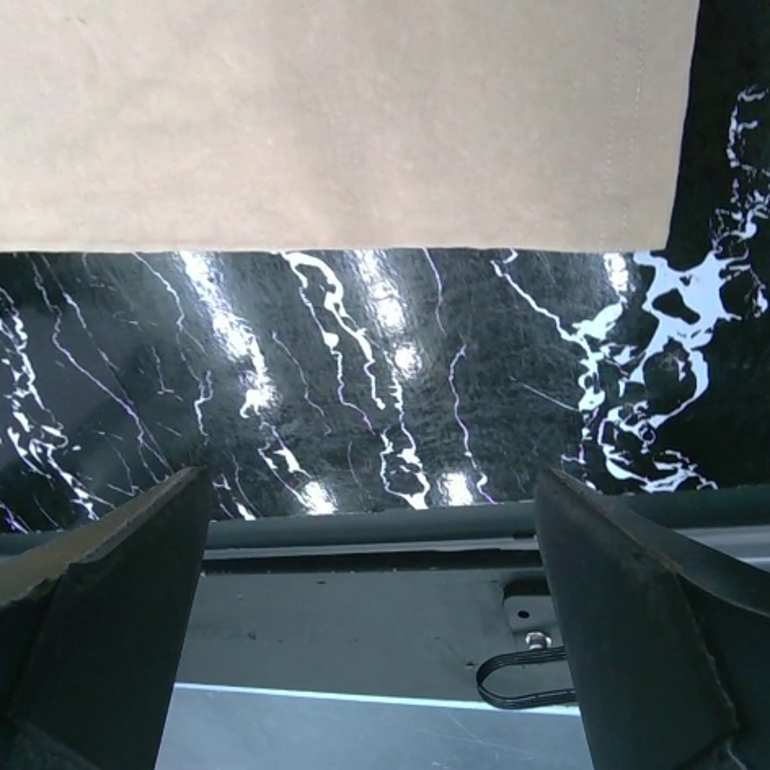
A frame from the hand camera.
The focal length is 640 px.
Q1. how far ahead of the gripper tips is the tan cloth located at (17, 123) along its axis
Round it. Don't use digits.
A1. Eighteen centimetres

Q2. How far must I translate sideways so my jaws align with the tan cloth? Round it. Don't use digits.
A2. Fifteen centimetres left

